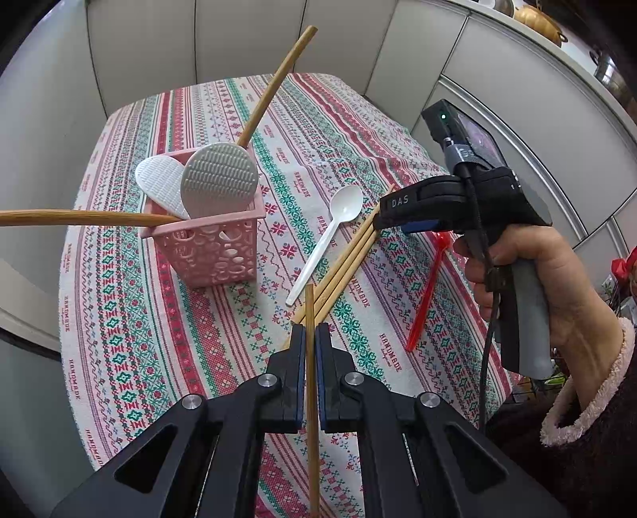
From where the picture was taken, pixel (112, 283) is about 8 in away.
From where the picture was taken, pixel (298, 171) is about 12 in away.
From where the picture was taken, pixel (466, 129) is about 5 in away.
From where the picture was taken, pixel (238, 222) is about 6 in away.
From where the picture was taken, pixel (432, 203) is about 6 in away.
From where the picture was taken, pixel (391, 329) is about 9 in away.
